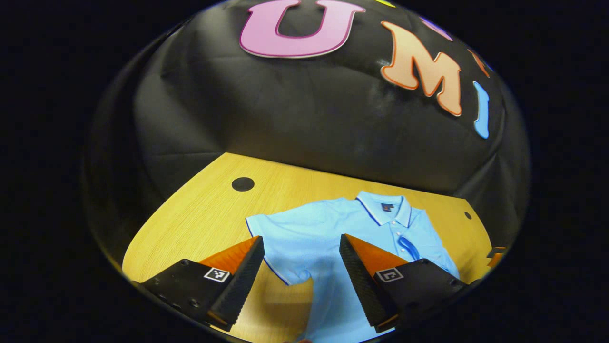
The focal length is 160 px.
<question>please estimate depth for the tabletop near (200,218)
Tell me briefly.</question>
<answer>The tabletop near (200,218) sits about 8.4 inches away.</answer>
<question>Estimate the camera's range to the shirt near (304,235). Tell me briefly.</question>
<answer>I'd estimate 9.2 inches.</answer>
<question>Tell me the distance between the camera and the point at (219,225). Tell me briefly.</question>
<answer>8.4 inches.</answer>
